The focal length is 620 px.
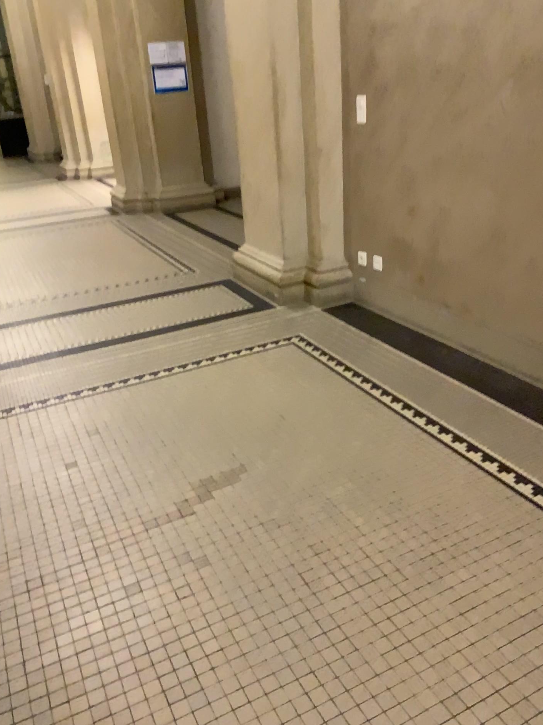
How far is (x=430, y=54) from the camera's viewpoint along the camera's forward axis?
2941 mm

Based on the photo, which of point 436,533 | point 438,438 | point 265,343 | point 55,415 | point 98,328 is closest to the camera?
point 436,533

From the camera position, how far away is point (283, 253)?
4.05m

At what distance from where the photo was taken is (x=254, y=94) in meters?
3.98

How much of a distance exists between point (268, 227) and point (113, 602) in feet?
9.43

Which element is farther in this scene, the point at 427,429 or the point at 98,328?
the point at 98,328

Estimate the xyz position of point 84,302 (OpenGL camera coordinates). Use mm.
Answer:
(-1321, 422, -4337)

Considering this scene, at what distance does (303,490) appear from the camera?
223 cm

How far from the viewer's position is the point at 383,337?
3467 millimetres

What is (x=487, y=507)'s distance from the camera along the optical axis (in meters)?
2.07

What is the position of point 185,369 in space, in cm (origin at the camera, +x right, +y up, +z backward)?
(-46, -3, -327)

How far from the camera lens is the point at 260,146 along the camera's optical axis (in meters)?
4.06

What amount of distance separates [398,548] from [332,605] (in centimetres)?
31

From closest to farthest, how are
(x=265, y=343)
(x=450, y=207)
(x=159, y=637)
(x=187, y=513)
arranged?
(x=159, y=637), (x=187, y=513), (x=450, y=207), (x=265, y=343)

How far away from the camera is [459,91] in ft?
9.32

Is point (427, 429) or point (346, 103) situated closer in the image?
point (427, 429)

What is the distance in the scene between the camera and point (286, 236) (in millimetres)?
3989

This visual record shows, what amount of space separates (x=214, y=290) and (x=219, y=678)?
10.2ft

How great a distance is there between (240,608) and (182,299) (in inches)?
111

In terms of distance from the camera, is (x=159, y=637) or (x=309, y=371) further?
(x=309, y=371)

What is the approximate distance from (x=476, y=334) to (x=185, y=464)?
64.5 inches

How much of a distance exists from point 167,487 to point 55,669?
0.79 m

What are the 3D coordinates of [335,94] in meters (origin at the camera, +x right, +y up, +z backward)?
(0.38, 1.58, -3.61)
